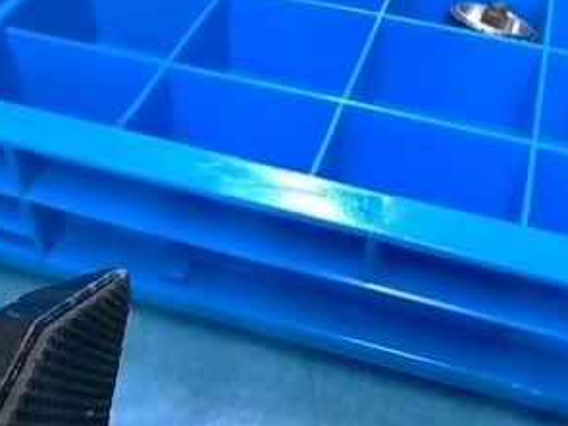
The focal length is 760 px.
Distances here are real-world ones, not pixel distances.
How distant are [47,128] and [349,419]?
0.316 ft

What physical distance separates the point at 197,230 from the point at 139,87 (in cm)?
6.3

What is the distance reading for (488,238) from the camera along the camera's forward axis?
0.147 meters

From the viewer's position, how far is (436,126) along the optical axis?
0.196 metres

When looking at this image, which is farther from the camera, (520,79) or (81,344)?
(520,79)

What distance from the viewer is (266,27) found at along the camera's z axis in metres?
0.241

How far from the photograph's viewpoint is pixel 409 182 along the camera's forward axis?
0.691 ft

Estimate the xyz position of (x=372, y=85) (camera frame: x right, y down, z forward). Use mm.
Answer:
(28, -39, 236)

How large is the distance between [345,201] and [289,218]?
1.2 centimetres

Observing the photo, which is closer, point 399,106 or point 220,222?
point 220,222

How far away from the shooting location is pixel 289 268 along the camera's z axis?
0.546ft

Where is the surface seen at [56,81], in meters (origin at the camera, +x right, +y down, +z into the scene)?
(-0.066, -0.038, 0.222)

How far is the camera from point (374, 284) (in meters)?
0.164

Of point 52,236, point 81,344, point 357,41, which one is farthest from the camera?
point 357,41

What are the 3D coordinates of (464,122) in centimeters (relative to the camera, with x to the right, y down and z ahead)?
(5.9, -2.9, 24.3)

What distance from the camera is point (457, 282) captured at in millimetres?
160

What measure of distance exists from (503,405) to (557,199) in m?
0.057

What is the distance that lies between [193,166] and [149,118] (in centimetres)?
5.4

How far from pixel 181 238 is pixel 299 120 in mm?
57

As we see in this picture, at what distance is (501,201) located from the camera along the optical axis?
20.5 centimetres

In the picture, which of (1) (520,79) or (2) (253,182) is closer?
(2) (253,182)

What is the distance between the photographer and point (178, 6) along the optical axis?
24.6 centimetres

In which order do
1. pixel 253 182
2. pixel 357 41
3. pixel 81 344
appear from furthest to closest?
pixel 357 41 → pixel 253 182 → pixel 81 344
